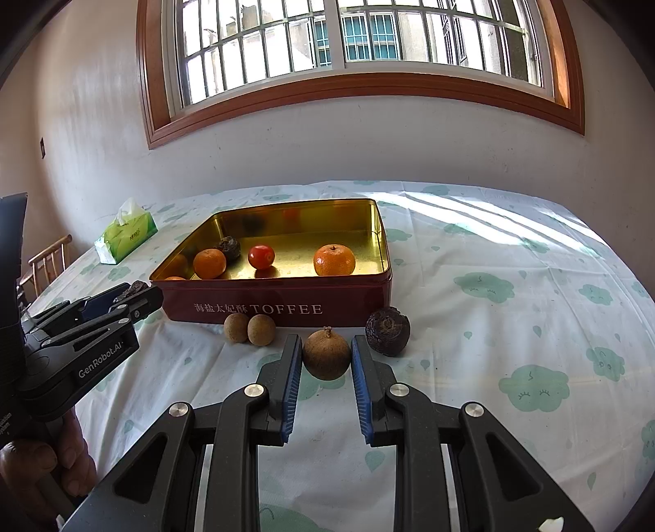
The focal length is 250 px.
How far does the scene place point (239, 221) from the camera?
1.152 feet

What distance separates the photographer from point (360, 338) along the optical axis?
0.115 metres

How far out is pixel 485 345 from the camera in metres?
0.169

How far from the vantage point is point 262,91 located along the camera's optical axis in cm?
55.9

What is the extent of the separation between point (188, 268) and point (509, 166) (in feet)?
2.554

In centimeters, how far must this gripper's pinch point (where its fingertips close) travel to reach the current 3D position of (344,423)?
5.6

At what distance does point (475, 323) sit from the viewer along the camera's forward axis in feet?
0.624

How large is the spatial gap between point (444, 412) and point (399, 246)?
0.255m

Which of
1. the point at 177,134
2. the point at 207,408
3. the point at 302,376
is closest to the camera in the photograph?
the point at 207,408

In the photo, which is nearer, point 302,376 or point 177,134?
point 302,376

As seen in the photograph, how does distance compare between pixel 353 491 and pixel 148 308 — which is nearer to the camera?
pixel 353 491

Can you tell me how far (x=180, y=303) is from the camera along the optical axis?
0.704 feet

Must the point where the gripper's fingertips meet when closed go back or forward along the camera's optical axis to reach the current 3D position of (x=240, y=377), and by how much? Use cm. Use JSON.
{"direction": "forward", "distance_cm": 4.4}

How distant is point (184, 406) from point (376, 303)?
0.154 meters

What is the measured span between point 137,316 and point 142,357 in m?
0.087

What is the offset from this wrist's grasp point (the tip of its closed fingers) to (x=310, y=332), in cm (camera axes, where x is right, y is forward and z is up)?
(-1.4, 7.9, -0.8)

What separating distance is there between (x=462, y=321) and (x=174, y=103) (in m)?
1.205

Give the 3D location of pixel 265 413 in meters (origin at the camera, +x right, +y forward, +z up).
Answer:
(-0.020, 0.072, -0.044)

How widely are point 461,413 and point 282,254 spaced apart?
11.03 inches

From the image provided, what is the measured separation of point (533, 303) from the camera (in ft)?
0.636

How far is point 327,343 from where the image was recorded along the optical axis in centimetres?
11.4

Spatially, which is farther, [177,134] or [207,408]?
[177,134]

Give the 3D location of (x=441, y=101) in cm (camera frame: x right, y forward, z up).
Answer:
(29.3, 47.6, 45.2)

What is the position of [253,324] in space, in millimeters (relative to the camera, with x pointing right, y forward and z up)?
(-58, 191, -36)

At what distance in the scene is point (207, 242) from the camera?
329mm

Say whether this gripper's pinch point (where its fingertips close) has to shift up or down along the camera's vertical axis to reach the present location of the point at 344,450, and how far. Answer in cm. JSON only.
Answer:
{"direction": "down", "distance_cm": 6.5}

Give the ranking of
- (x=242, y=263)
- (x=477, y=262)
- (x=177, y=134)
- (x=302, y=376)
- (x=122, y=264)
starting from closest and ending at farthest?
(x=302, y=376) → (x=477, y=262) → (x=242, y=263) → (x=122, y=264) → (x=177, y=134)
